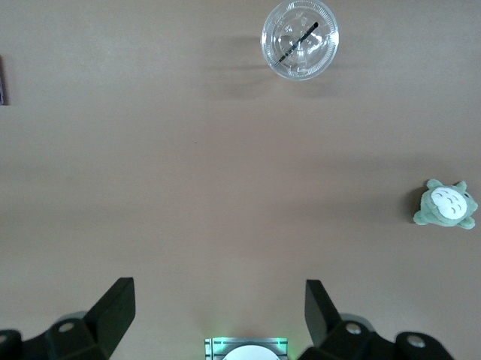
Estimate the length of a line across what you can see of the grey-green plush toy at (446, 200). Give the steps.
True size ~ 7.5 cm
Opposite edges: (444, 226), (448, 185)
Size in pixels = sqrt((448 - 444)**2 + (226 - 185)**2) = 41 px
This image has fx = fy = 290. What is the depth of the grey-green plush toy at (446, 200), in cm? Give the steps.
Depth = focal length * true size / size in pixels = 290 * 7.5 / 41 = 53.0 cm
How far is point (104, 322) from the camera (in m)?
0.117
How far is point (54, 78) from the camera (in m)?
0.515
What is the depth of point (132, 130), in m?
0.539
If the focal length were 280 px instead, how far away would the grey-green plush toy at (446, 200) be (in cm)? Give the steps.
Depth = focal length * true size / size in pixels = 280 * 7.5 / 41 = 51.2 cm
